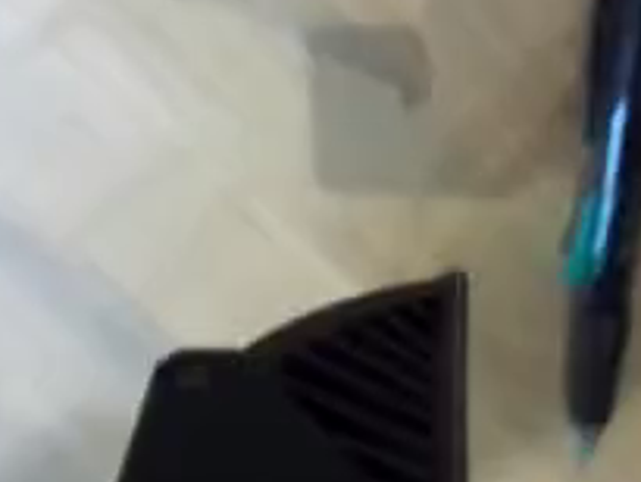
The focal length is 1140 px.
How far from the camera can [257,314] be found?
0.934 feet

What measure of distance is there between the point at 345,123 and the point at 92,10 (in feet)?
0.188

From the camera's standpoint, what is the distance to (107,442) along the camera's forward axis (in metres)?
0.319

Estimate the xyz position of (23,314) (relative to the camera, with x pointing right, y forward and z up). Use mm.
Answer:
(-73, 297, -18)

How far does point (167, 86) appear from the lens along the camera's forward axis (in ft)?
0.830

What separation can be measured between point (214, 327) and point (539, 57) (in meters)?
0.109

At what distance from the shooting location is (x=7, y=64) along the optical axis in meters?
0.257

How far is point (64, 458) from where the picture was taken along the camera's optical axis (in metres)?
0.325

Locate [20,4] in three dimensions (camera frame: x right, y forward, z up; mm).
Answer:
(-62, 248, 49)

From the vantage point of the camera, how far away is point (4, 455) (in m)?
0.328

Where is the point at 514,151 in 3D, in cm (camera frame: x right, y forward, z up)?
(4.3, 24.6, 2.0)

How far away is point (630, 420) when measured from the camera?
0.284 metres

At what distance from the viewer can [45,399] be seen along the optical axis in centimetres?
31.4

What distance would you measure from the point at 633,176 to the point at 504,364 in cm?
6.9

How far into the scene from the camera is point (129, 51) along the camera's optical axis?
0.250 metres
